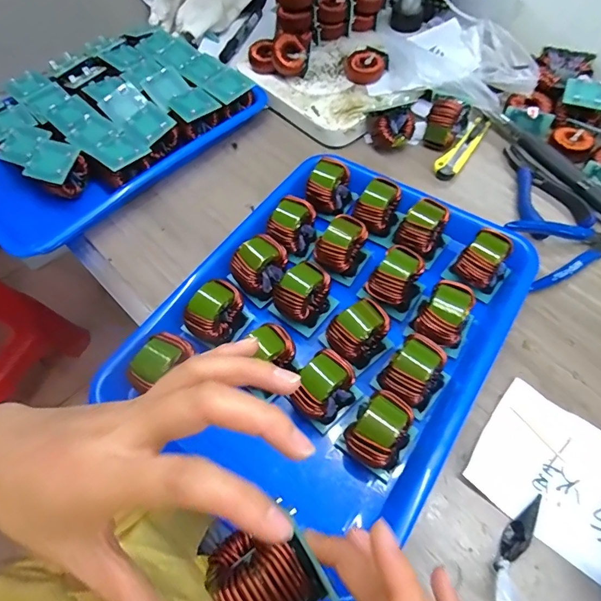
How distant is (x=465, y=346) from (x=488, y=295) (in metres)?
0.059

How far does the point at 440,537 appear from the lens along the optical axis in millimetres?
280

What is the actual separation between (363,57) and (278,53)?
104mm

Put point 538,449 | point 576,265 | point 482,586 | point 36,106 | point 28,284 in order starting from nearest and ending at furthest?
point 482,586
point 538,449
point 576,265
point 36,106
point 28,284

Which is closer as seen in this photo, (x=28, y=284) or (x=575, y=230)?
(x=575, y=230)

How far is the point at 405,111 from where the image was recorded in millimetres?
449

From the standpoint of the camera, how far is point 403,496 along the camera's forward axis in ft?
0.903

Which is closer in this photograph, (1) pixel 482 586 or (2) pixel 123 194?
(1) pixel 482 586

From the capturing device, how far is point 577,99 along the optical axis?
1.470 feet

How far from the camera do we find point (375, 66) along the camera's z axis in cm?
49.3

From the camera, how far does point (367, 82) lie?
50.1cm

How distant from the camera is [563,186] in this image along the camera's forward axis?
42.7 cm

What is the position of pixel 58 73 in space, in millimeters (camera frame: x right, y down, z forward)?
(-300, -281, 510)

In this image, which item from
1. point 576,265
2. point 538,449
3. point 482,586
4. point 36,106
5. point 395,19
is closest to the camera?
point 482,586

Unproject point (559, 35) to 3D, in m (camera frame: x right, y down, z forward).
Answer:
(0.322, -0.330, 0.504)

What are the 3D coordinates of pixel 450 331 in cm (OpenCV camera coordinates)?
(11.5, 2.4, 31.5)

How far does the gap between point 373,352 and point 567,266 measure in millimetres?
204

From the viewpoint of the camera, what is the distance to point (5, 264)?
1328 mm

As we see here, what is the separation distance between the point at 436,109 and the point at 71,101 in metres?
0.410

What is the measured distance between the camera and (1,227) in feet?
1.327

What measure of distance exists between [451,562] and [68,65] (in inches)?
25.43

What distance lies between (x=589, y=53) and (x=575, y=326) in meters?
0.372

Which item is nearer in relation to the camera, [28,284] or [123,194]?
[123,194]
